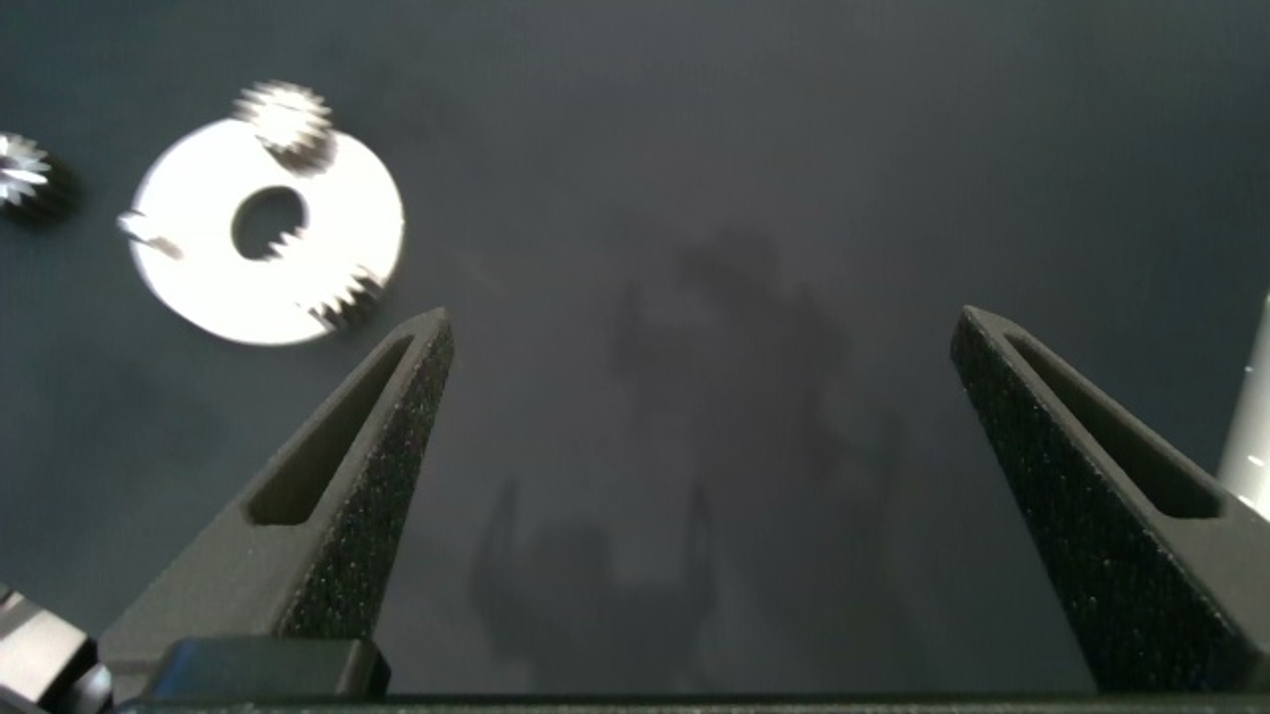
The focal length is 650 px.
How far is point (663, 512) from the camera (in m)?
0.36
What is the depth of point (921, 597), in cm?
36.7
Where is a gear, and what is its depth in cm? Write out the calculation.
Pixel: (280, 108)
Opposite edges: (266, 146), (316, 95)
Size in the image = √((316 - 266)² + (146 - 95)²) = 71 px
True size ≈ 3.9 cm
Distance = focal length · true size / size in the image = 650 · 3.9 / 71 = 35.7 cm
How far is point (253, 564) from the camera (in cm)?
6.9
